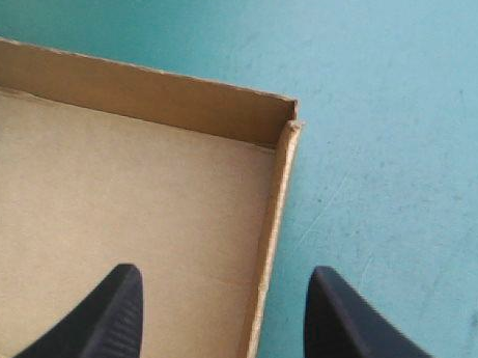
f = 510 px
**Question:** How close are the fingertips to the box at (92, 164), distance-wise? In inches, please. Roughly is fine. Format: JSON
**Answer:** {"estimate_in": 10}

